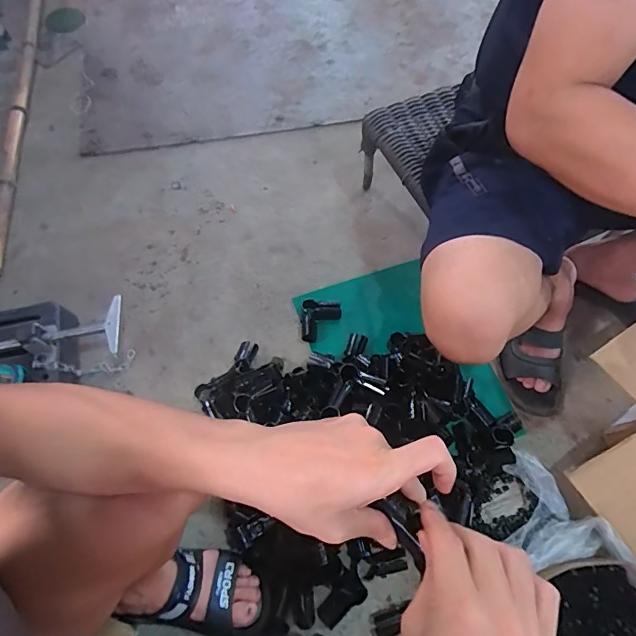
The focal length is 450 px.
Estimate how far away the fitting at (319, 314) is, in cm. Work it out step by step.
Edges: (311, 299), (311, 343)
Real span ≈ 8.8 cm
Apparent span = 343 - 299 = 44 px
Depth = focal length * real span / apparent span = 450 * 8.8 / 44 = 90.0 cm
